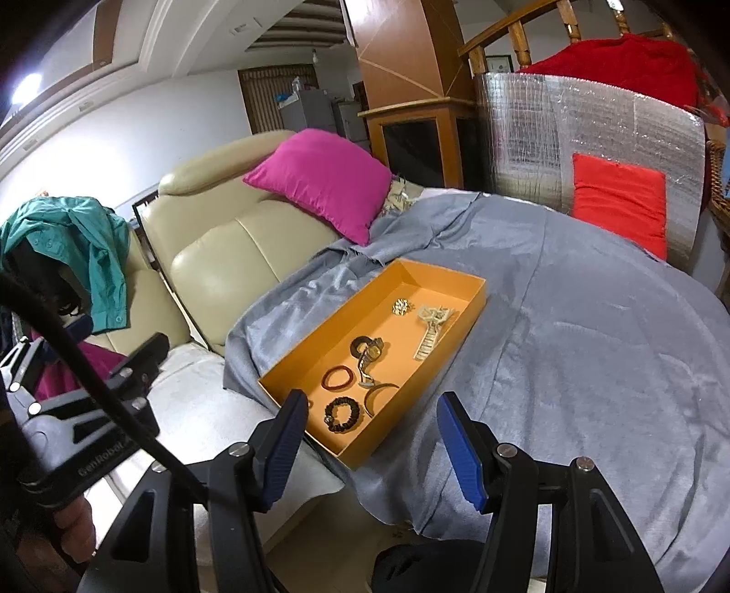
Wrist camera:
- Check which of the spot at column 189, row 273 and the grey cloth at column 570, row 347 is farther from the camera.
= spot at column 189, row 273
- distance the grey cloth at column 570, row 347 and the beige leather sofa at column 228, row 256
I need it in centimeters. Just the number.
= 76.3
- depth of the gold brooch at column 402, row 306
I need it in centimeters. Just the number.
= 51.8
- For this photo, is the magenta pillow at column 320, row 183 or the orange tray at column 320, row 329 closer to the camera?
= orange tray
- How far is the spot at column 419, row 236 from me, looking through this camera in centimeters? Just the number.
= 75.4
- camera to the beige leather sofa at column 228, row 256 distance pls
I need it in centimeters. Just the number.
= 63.6
